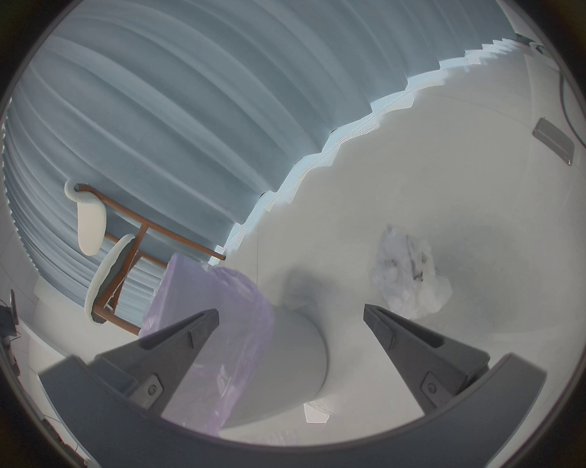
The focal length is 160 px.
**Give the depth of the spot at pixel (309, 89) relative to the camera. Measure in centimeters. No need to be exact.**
about 37 cm

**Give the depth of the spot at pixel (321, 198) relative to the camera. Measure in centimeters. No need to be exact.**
about 43 cm

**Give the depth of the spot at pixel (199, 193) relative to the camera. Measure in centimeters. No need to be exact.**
about 52 cm

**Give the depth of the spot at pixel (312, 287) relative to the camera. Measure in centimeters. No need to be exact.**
about 31 cm

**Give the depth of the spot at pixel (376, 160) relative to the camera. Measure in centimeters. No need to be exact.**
about 35 cm

